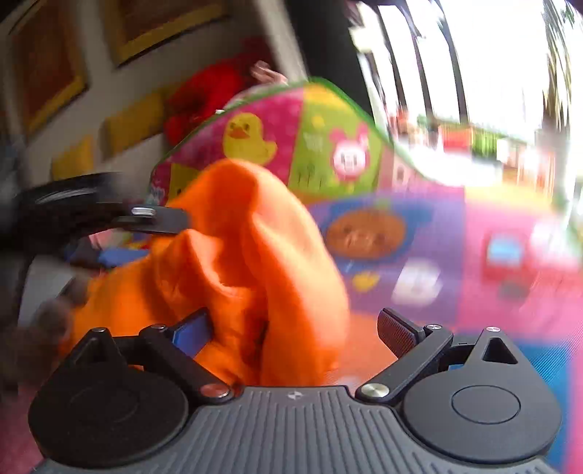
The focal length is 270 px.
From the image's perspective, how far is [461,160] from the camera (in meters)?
1.73

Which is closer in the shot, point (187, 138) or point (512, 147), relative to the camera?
point (187, 138)

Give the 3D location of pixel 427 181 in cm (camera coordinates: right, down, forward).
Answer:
(28.6, -14.0, 52.2)

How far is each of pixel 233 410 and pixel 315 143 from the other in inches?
22.01

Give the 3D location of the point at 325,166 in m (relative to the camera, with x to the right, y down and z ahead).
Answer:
(0.066, -0.172, 0.563)

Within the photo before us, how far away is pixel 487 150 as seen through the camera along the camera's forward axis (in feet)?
5.25

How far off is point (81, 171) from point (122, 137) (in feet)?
1.20

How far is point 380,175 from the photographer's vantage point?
56.4 centimetres

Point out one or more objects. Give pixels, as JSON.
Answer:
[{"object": "orange garment", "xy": [248, 263]}]

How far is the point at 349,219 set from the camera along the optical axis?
11.93 inches

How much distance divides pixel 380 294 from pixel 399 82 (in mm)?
3720

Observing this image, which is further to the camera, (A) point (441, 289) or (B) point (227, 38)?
(B) point (227, 38)

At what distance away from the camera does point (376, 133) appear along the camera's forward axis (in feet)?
1.80

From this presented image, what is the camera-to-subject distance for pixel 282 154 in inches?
21.71

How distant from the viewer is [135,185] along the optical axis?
1157 millimetres

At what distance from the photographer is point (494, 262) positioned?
0.19m

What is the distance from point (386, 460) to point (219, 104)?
1070mm

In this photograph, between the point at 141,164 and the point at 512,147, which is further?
the point at 512,147
